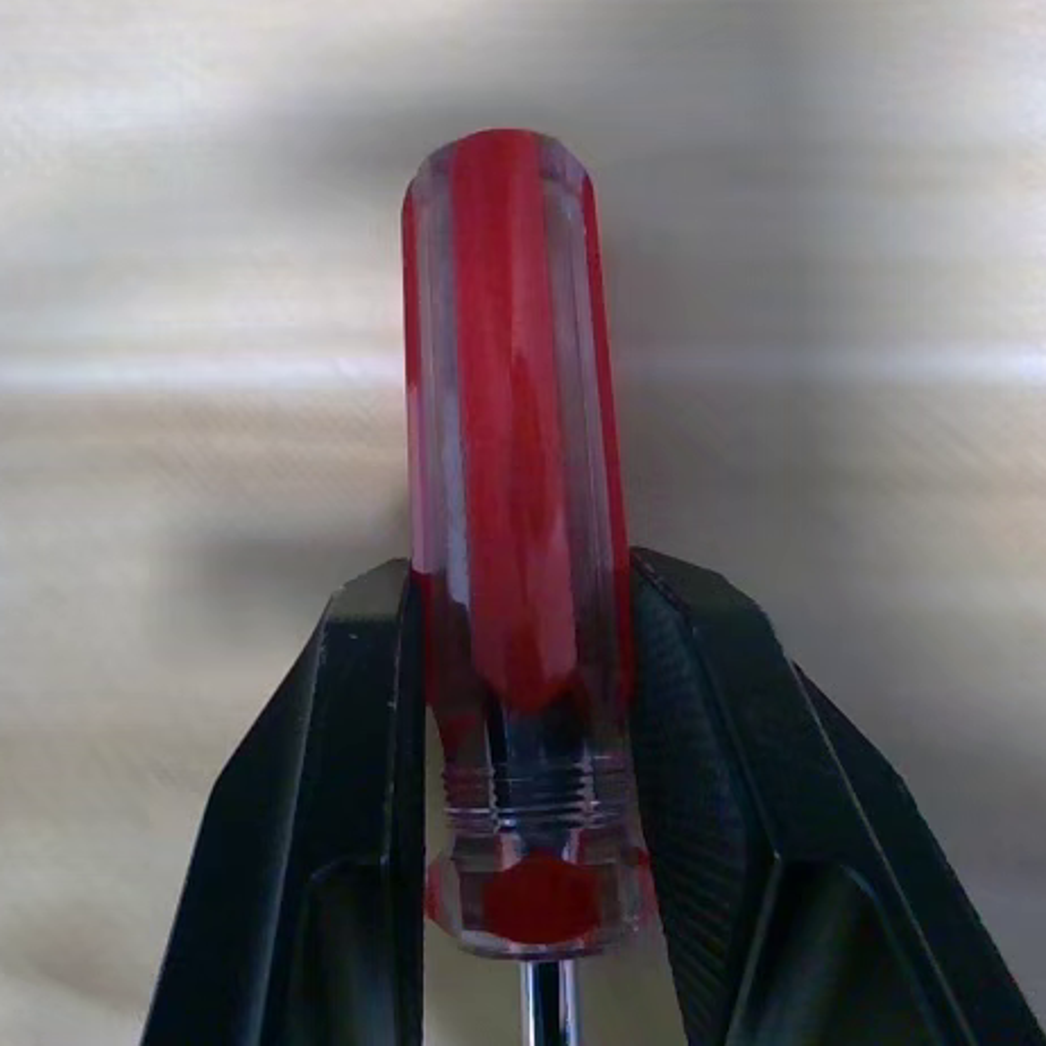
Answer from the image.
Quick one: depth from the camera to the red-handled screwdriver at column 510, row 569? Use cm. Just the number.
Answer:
8.6
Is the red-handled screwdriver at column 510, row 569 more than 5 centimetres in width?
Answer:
no
